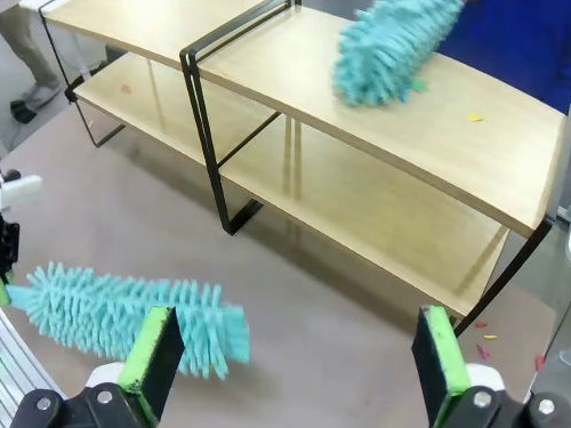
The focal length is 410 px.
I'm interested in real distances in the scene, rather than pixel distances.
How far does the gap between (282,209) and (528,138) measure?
32.0 cm

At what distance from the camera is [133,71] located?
76.6cm

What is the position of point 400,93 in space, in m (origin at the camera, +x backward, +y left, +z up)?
(-0.403, -0.119, 0.125)

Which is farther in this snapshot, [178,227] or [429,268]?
[178,227]

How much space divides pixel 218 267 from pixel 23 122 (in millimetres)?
2061

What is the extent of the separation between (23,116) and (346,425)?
94.59 inches

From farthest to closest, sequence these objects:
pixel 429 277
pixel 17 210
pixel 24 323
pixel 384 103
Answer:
pixel 17 210, pixel 24 323, pixel 429 277, pixel 384 103

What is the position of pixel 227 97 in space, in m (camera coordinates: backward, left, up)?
(-0.701, 0.101, 0.205)

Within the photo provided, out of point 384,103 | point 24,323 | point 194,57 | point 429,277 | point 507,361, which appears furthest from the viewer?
point 24,323

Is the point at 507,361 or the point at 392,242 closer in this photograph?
the point at 392,242

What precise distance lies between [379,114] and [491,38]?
1.394 feet

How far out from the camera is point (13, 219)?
0.750 metres

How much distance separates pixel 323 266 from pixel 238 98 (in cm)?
32.4

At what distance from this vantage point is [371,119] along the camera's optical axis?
0.384 m

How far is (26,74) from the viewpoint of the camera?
234.8cm

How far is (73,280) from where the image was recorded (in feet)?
1.501

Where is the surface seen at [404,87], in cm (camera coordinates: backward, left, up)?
(-40.5, -12.5, 13.2)

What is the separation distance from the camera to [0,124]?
2.037 meters

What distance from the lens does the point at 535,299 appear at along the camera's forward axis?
0.619 metres

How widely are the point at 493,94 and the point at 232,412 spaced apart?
0.541 metres

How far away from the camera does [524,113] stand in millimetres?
400

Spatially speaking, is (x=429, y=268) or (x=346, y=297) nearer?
(x=429, y=268)

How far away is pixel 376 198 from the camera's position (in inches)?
22.00
